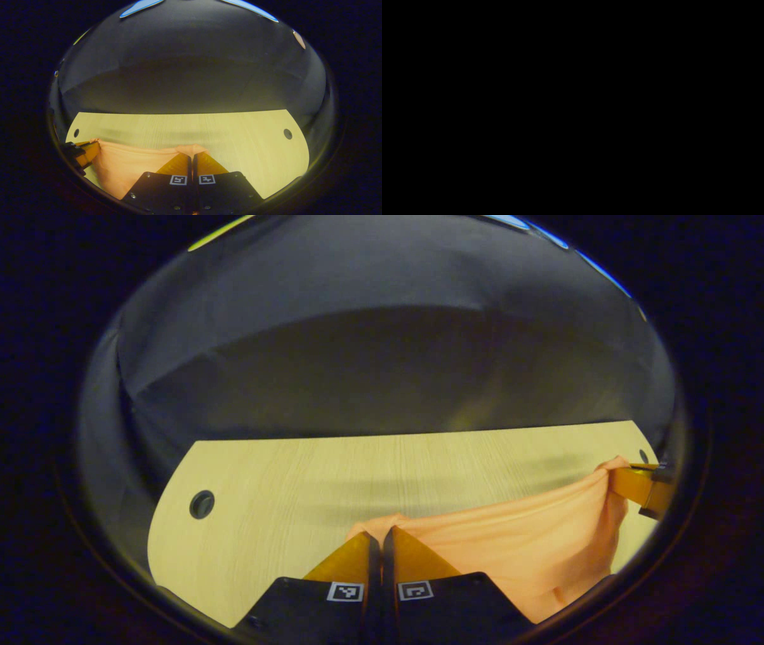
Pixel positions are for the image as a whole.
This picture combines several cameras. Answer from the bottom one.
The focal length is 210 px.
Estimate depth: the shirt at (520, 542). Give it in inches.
About 5.6 in
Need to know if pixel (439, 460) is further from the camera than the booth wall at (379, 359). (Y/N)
Y
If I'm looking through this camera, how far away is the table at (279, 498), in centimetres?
About 22.0 cm
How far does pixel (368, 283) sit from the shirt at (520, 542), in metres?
About 0.356 m
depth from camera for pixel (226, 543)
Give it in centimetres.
About 15.4 cm
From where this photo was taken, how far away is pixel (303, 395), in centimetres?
About 26.2 cm
